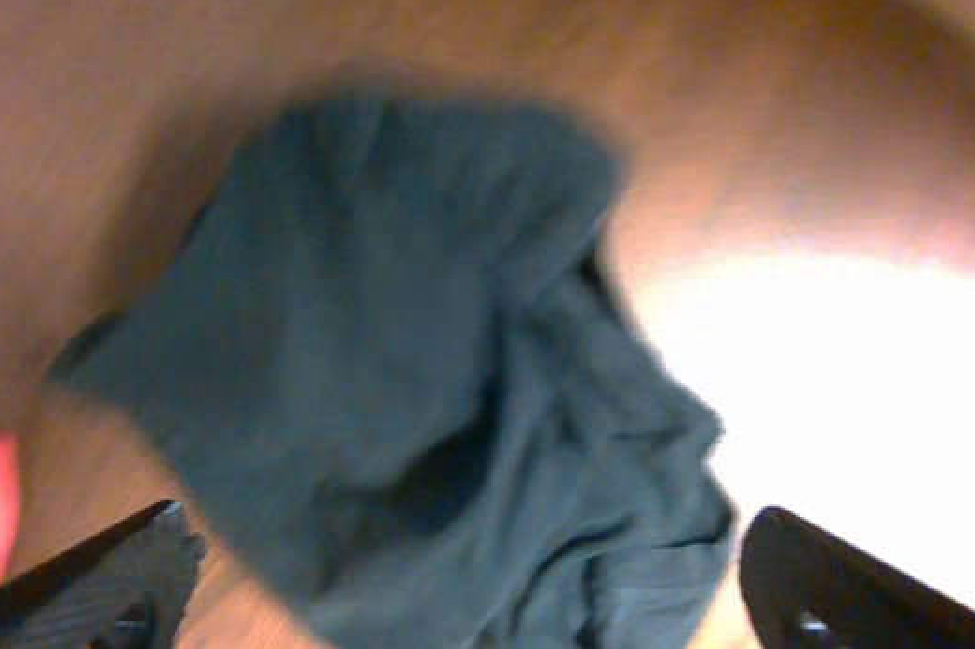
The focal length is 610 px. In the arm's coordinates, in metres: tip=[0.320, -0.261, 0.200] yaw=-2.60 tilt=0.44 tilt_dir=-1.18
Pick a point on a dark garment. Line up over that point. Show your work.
Dark garment: at (428, 436)
Spot straight below the gripper: (442, 401)
Offset right in the picture ≈ -0.005 m
Offset up in the picture ≈ -0.014 m
Picture right, in the arm's axes = (cos(yaw), sin(yaw)) = (cos(-2.60), sin(-2.60)) = (-0.857, -0.516)
Picture up, in the arm's axes = (-sin(yaw), cos(yaw)) = (0.516, -0.857)
Move = offset right × picture right + offset up × picture up = -0.005 × (-0.857, -0.516) + (-0.014) × (0.516, -0.857) = (-0.003, 0.015) m
Target = tip + move = (0.320, -0.261) + (-0.003, 0.015) = (0.317, -0.246) m
Distance to move = √((-0.003)² + 0.015²) = 0.015 m
Lined up before moving (within 0.02 m)? 0.015 < 0.02, so yes
